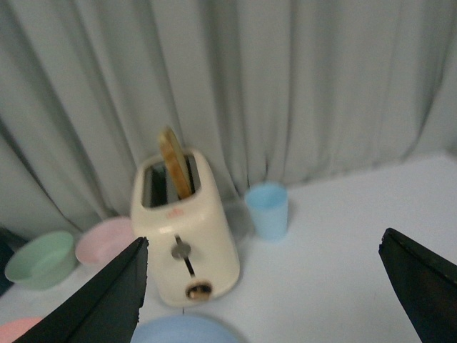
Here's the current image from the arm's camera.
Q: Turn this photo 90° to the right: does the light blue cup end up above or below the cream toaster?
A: below
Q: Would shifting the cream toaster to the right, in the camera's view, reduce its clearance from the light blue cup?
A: yes
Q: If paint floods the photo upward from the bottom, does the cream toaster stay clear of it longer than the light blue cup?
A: no
